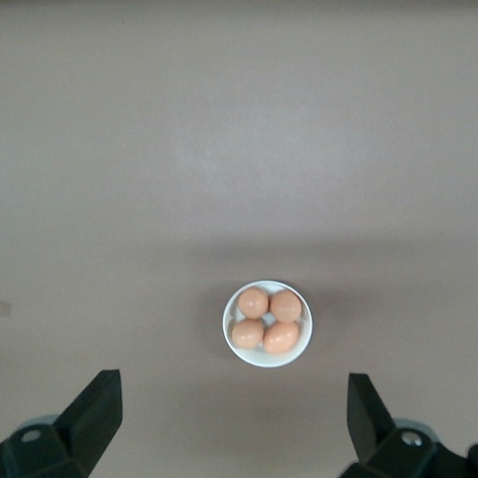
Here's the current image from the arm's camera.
> The bowl — how wide is it in reality, in centimeters? Roughly is fine. Just the number.
12
> The brown egg at (282, 334) less wide than 2.1 cm? Answer yes or no.
No.
> what is distance between the bowl at (257, 356) and the brown egg at (282, 334)
Measure in centimeters. Roughly is fine. Just the number.
5
